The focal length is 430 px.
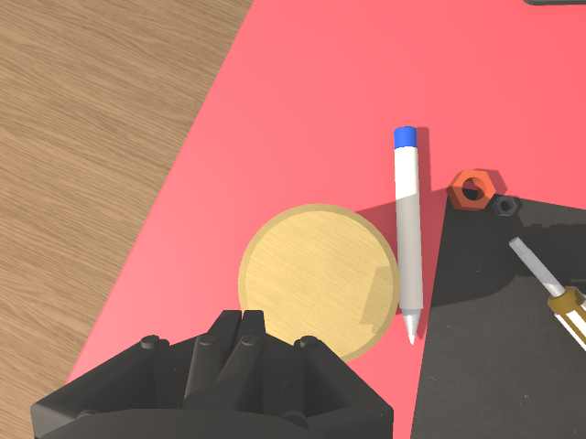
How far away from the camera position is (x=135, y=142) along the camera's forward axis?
107.3cm

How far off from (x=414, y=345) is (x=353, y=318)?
12.7cm

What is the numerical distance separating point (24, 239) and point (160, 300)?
3.098 ft

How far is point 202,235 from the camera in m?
0.30

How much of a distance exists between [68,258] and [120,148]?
0.980 feet

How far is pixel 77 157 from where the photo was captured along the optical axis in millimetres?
1073

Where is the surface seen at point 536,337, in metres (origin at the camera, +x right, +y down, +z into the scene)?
(0.166, 0.081, 0.292)

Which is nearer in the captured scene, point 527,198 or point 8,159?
point 527,198

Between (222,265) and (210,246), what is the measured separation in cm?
1.6

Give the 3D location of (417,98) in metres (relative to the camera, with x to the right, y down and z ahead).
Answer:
(0.091, -0.089, 0.312)

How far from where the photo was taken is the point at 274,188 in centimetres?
30.7

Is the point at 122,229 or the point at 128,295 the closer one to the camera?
the point at 128,295

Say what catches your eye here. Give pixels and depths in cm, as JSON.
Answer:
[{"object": "screwdriver", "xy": [559, 296], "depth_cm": 27.8}, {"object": "marker", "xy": [408, 227], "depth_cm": 28.7}, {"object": "can", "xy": [321, 278], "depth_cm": 19.1}, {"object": "nut", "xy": [481, 186], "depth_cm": 29.6}]

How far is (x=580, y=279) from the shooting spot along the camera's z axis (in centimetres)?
29.5

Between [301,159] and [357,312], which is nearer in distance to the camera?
[357,312]

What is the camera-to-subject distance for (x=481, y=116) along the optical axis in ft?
1.01

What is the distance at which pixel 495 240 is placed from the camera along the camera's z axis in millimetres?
299

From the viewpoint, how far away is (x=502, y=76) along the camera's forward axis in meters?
0.31
